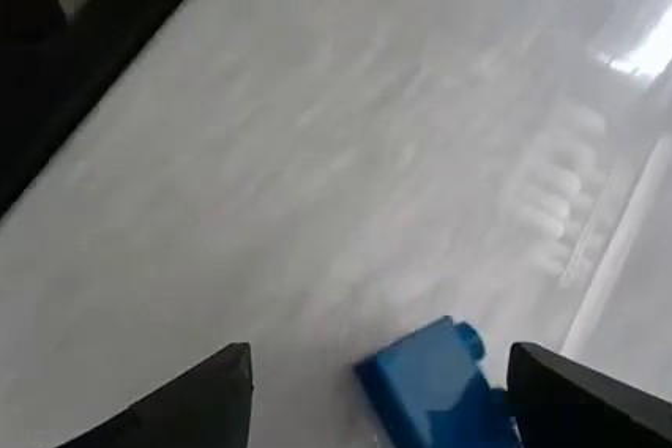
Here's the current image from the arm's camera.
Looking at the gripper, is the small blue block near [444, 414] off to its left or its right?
right

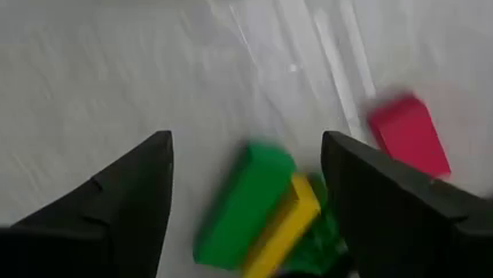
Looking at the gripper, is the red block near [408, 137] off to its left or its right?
right

